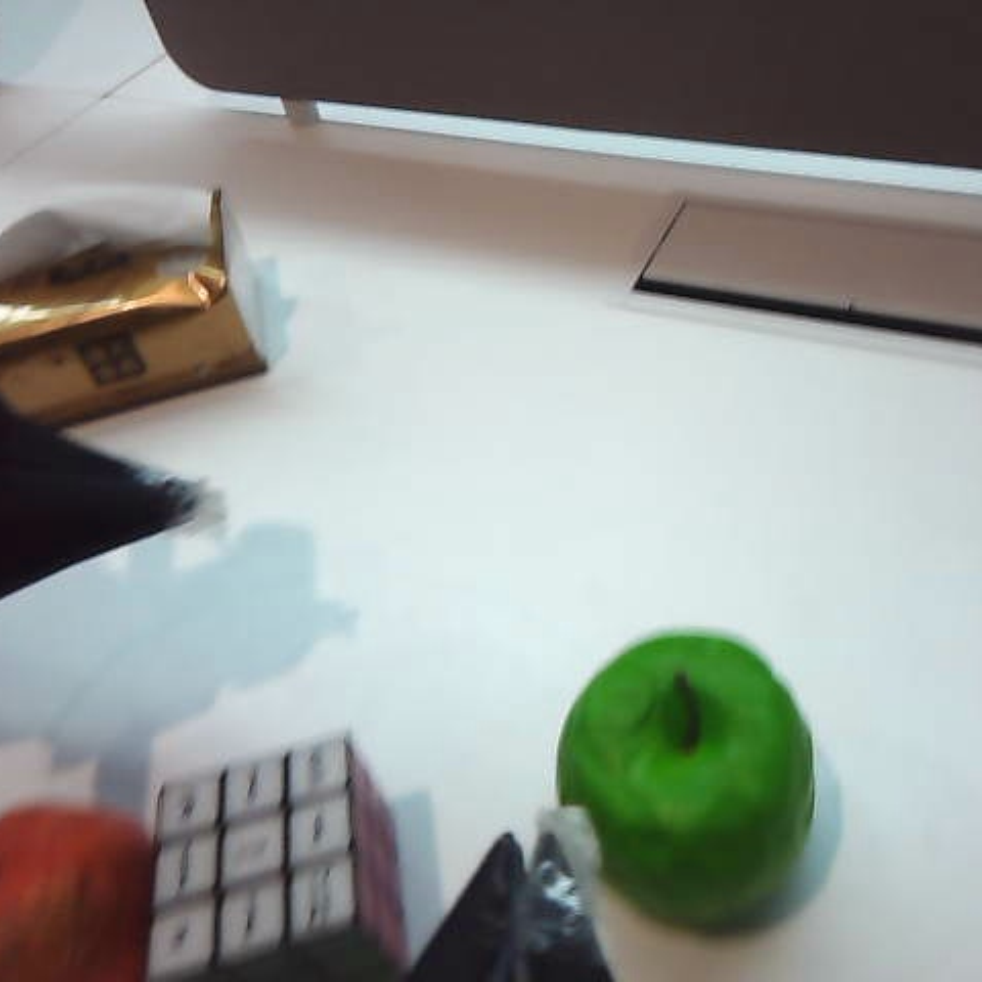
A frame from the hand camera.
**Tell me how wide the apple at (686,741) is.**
0.066 m

